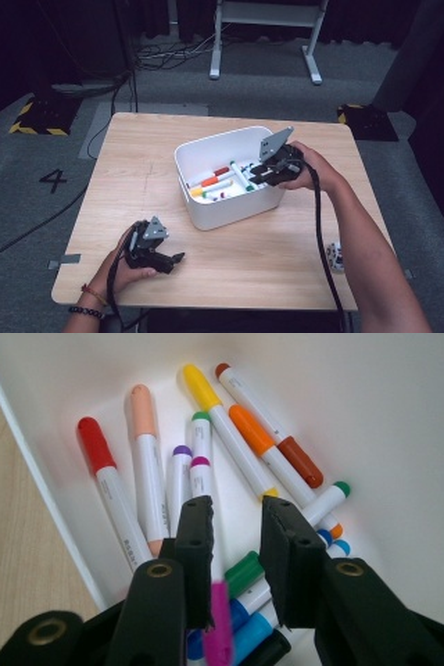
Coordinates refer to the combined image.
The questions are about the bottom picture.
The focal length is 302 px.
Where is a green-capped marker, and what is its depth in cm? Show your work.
Location: (243, 573)
Edge pixels: (234, 564), (251, 584)
Size in the image = √((251 - 234)² + (584 - 564)²) = 26 px
True size ≈ 1.8 cm
Distance = focal length · true size / size in the image = 302 · 1.8 / 26 = 20.9 cm
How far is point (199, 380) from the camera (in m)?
0.249
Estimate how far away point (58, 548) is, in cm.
21.0
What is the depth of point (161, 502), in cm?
22.7
